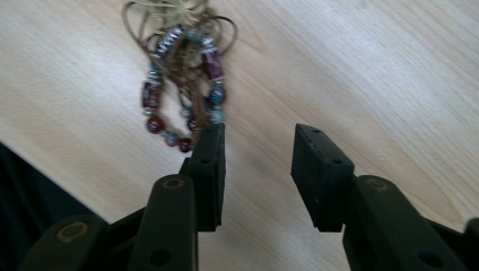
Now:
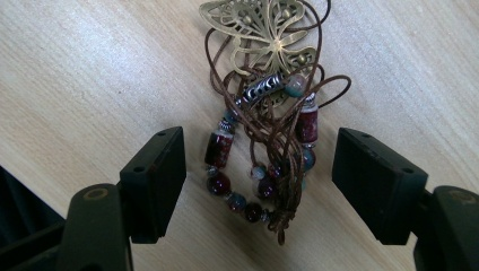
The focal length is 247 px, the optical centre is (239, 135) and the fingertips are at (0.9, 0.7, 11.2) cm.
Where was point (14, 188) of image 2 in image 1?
[6, 157]
